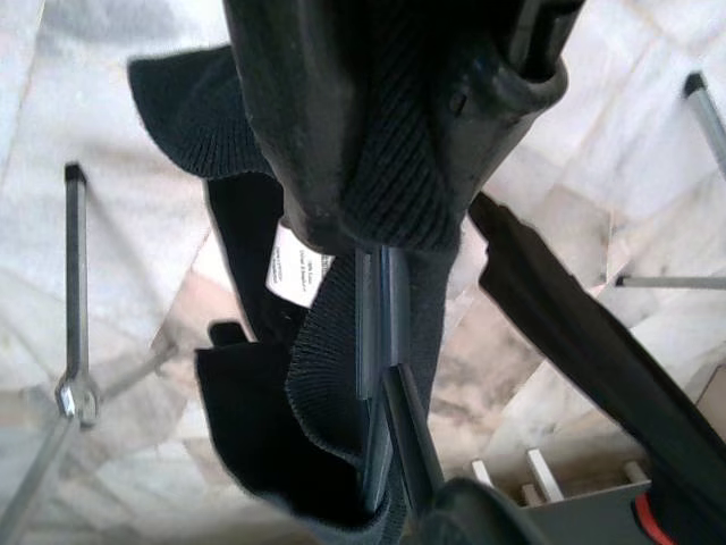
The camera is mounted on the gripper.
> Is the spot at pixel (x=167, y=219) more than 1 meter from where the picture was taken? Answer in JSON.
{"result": false}
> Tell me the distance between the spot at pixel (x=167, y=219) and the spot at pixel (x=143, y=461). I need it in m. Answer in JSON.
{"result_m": 0.76}
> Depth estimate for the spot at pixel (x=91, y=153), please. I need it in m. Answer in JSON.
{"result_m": 0.75}
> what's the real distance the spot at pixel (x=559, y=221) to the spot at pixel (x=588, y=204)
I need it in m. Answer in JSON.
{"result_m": 0.07}
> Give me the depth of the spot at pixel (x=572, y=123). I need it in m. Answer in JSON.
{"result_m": 0.83}
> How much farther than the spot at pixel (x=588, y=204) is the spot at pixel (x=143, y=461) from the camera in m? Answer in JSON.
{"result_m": 0.28}
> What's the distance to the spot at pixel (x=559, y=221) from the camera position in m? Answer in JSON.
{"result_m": 0.96}
